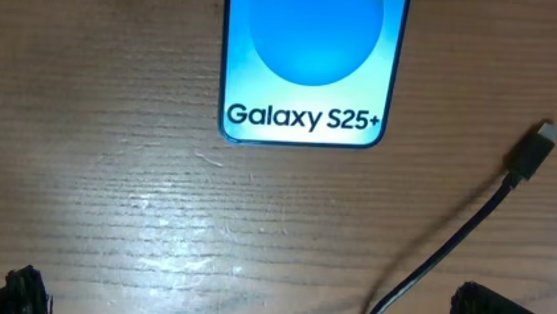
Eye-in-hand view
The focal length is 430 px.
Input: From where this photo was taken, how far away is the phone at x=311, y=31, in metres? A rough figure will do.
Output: Roughly 0.18 metres.
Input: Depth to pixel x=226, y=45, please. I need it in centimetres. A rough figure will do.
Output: Depth: 17 centimetres.
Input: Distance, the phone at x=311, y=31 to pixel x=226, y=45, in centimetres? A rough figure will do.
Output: About 3 centimetres, straight-line.
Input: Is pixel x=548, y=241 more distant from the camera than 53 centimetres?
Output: No.
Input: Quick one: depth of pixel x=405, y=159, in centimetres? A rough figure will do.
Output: Around 22 centimetres.
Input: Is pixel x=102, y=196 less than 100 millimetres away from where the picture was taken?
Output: No.
